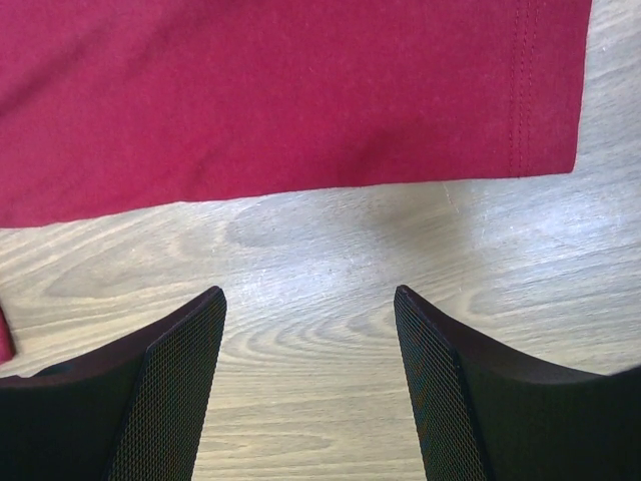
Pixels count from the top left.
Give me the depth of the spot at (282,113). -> About 19.3 centimeters
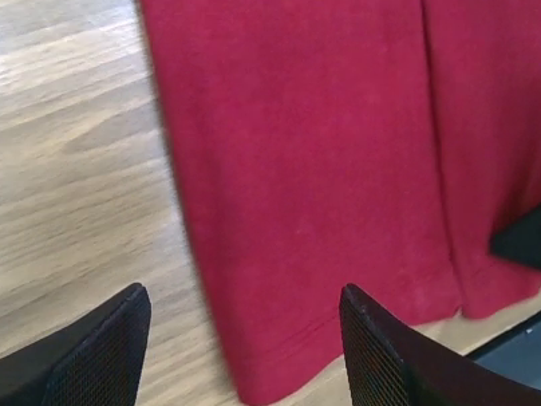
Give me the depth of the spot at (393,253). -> About 26.2 centimeters
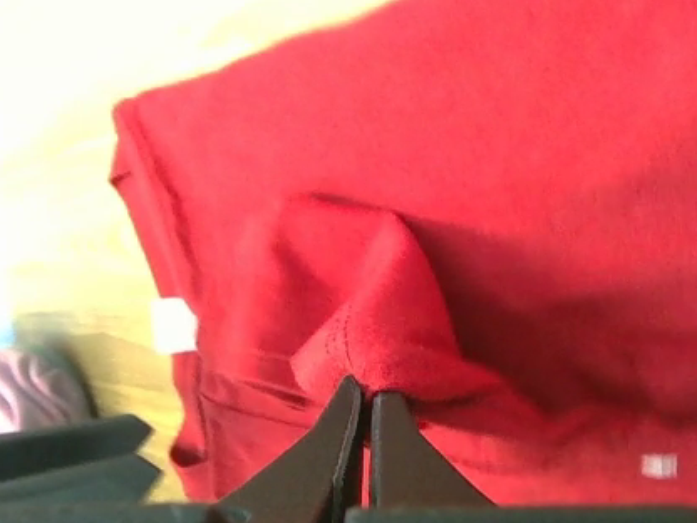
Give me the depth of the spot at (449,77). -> About 18.8 centimeters
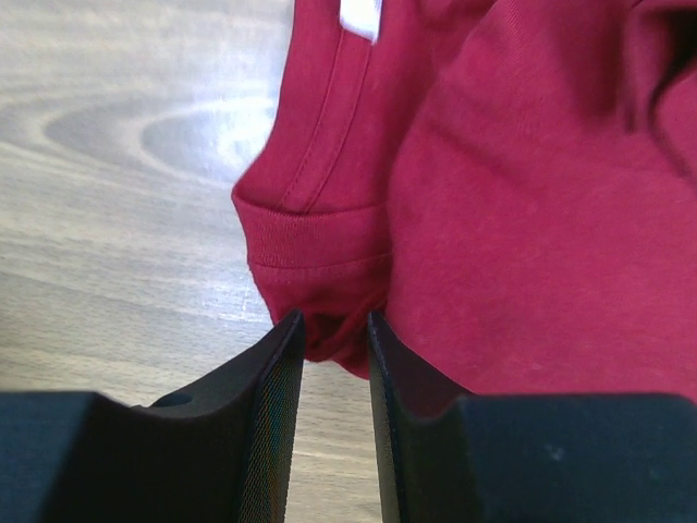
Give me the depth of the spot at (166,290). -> About 16.5 centimeters
